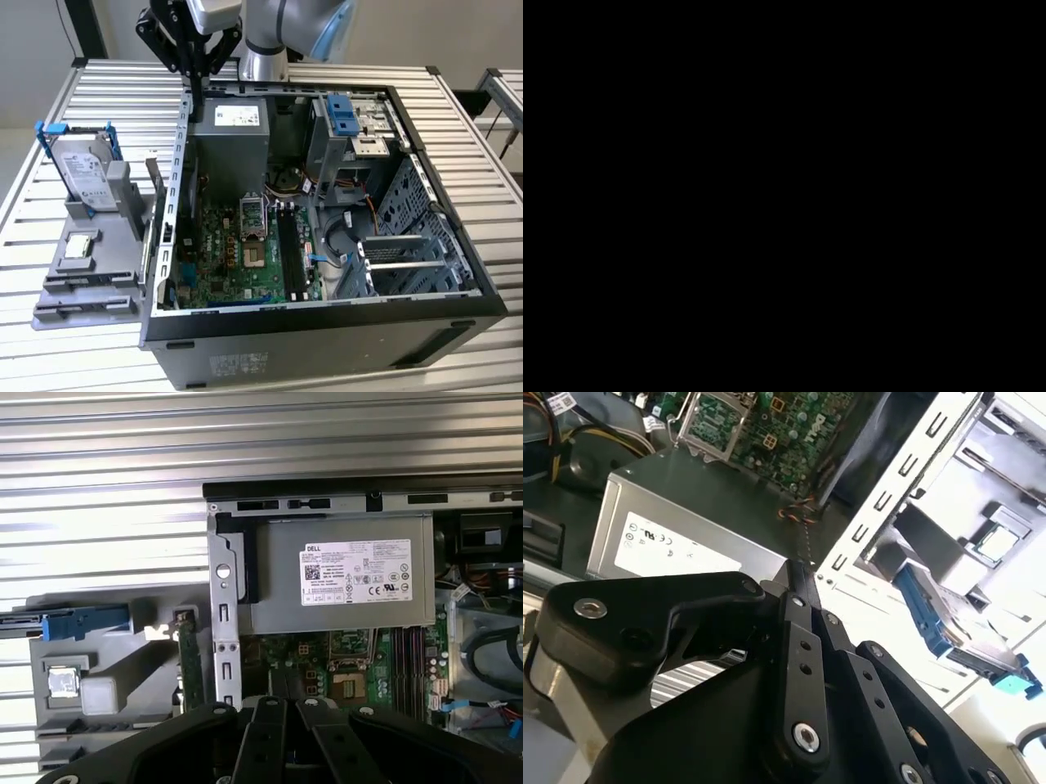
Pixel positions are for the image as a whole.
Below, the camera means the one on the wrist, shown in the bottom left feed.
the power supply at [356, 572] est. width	8 cm
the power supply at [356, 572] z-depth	22 cm
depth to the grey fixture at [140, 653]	32 cm
